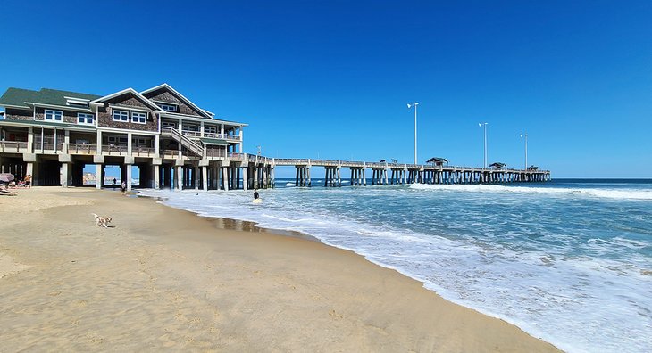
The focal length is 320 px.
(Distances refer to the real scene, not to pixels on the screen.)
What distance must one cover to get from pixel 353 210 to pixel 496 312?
14654 millimetres

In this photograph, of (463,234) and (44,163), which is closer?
(463,234)

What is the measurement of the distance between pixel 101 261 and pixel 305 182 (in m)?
49.8

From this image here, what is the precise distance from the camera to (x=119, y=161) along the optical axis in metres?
34.4

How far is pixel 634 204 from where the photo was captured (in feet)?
83.6

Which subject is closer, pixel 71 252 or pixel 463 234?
pixel 71 252

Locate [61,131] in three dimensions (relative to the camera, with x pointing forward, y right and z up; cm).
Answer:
(3070, -2516, 429)

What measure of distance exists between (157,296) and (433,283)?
15.2 ft

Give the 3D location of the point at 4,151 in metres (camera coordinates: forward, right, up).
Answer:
(27.12, -27.03, 2.06)

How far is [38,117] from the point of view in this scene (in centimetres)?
3039

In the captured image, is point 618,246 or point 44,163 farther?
point 44,163

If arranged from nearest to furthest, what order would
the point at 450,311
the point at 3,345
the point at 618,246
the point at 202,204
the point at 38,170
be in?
the point at 3,345
the point at 450,311
the point at 618,246
the point at 202,204
the point at 38,170

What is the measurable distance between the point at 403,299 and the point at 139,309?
3720 mm

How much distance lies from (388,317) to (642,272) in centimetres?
664

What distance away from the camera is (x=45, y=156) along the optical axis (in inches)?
1172

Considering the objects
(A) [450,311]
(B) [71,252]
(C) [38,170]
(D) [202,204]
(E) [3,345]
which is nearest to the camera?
(E) [3,345]

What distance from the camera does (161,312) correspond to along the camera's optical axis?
4.05m

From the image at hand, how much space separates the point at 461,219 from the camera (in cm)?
1574

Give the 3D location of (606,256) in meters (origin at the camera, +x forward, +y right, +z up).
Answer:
(8.52, 7.41, -2.11)

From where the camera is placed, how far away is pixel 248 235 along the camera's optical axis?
34.0ft

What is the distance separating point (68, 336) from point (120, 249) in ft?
14.9

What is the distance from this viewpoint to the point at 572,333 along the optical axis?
13.5 feet

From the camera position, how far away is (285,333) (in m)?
3.66
